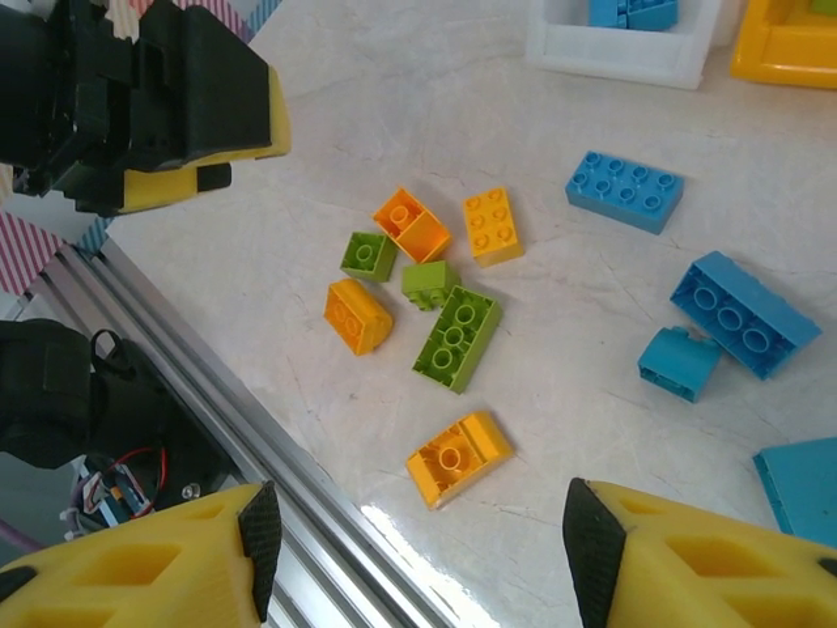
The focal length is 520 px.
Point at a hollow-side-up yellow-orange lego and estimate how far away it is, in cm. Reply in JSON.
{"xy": [361, 321], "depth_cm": 34.7}
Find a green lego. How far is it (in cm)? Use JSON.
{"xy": [468, 319], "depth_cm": 34.4}
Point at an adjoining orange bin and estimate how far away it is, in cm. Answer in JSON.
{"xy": [786, 46], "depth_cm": 28.5}
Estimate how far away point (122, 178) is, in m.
0.249
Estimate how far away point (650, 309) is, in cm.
30.6
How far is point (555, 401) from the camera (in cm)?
31.1
